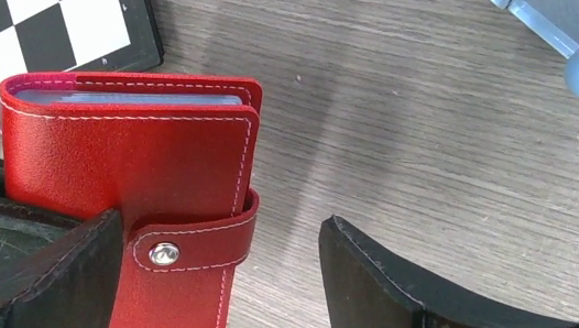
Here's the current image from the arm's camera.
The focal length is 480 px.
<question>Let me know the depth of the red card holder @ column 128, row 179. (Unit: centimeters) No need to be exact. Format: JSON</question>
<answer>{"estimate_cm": 14}</answer>
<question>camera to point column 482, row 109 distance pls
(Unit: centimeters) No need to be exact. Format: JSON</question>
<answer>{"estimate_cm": 21}</answer>
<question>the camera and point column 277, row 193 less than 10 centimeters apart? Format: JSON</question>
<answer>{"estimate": false}</answer>
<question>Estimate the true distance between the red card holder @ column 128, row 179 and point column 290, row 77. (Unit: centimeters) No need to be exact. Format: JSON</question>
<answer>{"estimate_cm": 11}</answer>
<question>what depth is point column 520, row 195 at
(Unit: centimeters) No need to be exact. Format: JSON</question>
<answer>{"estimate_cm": 21}</answer>
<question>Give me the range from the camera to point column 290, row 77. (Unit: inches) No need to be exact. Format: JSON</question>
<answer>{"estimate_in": 9}</answer>
